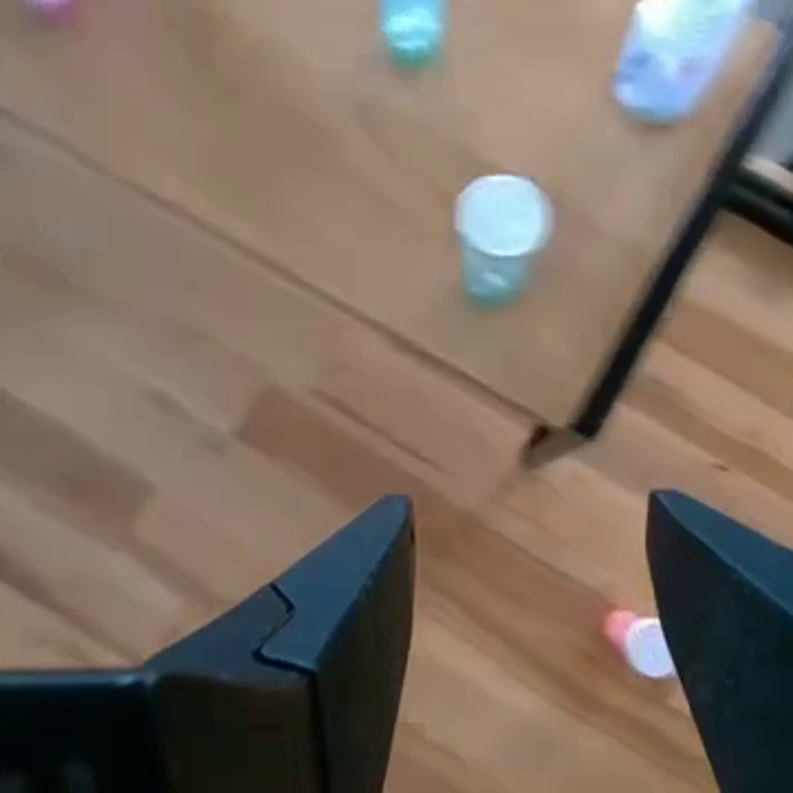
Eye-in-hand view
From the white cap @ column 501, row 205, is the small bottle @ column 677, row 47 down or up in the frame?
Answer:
up
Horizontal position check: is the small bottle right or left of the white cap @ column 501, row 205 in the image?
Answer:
right
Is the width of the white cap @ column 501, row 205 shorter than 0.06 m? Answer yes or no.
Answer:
yes
